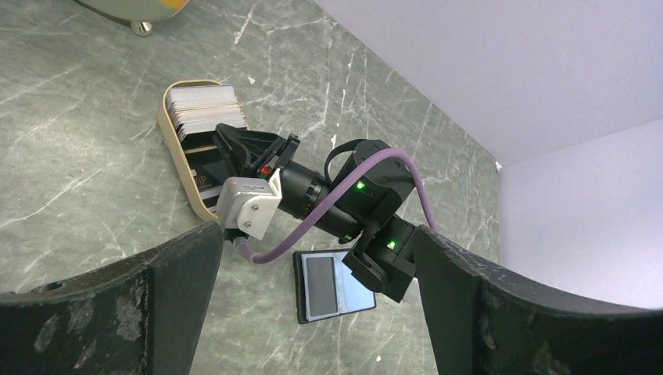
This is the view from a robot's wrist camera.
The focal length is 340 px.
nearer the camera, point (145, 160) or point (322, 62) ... point (145, 160)
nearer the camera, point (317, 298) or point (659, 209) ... point (317, 298)
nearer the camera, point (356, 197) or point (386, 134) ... point (356, 197)
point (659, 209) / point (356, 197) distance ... 80.8 cm
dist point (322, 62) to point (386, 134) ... 20.2 cm
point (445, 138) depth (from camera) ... 88.6 cm
